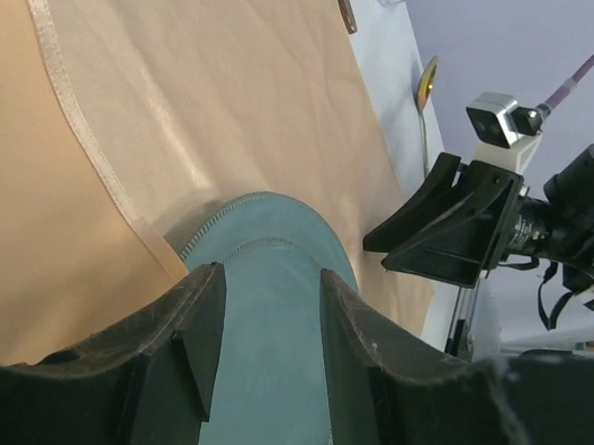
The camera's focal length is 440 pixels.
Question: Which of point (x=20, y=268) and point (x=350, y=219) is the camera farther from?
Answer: point (x=350, y=219)

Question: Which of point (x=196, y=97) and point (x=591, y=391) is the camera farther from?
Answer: point (x=196, y=97)

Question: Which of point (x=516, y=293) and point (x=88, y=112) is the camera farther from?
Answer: point (x=516, y=293)

